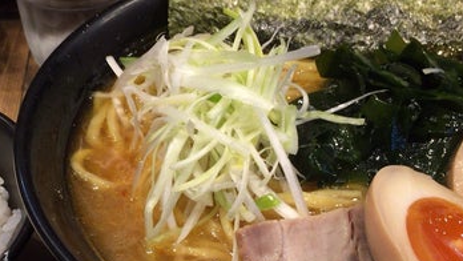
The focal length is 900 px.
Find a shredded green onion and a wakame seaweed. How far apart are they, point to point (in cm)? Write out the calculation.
Shredded green onion: pixel (216, 127), depth: about 29.7 cm
Wakame seaweed: pixel (395, 113), depth: about 30.2 cm
Gap in the image plane: about 6.1 cm
Depth gap = 30.2 - 29.7 = 0.5 cm
Straight-line distance = sqrt(gap in the image plane^2 + depth gap^2) = sqrt(6.1^2 + 0.5^2) = 6.1 cm
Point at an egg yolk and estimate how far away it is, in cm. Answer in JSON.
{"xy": [455, 247], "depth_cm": 25.4}
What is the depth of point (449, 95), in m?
0.306
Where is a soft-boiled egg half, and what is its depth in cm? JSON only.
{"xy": [443, 255], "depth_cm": 25.1}
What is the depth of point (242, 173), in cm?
28.5
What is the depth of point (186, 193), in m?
0.289
